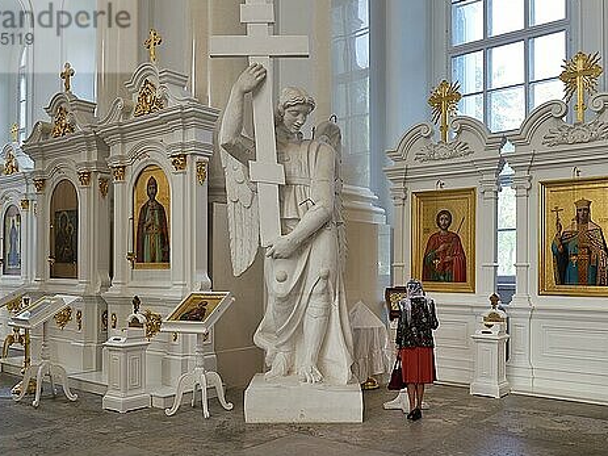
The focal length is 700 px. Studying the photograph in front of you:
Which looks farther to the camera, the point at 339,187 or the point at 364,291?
the point at 364,291

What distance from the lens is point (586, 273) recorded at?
7390mm

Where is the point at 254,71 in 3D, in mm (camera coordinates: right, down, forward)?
(-441, -1388, 6235)

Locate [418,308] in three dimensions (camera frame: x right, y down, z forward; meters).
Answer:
(0.99, 0.69, 5.98)

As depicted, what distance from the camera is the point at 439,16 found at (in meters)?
11.7

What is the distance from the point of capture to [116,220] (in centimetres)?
842

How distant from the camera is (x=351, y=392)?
600cm

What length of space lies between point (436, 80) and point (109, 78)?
5.26 metres

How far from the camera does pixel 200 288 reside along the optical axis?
298 inches

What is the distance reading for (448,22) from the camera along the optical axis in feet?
38.1

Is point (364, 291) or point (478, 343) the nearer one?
point (478, 343)

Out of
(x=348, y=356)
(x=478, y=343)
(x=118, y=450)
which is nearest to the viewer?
(x=118, y=450)

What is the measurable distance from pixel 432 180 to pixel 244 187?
123 inches

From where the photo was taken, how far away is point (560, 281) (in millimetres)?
7566

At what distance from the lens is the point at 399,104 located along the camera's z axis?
11111mm

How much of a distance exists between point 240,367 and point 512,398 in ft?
10.1

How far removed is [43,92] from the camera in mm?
15340

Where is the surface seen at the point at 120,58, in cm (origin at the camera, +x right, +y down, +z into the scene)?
(-257, -237, 992)

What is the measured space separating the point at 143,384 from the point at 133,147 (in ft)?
9.27

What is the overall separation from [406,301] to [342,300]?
2.30 ft

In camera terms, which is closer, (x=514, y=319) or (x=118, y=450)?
(x=118, y=450)

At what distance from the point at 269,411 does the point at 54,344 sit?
456cm

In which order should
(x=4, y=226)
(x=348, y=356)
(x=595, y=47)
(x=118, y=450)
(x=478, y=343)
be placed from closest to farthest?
(x=118, y=450) < (x=348, y=356) < (x=478, y=343) < (x=595, y=47) < (x=4, y=226)
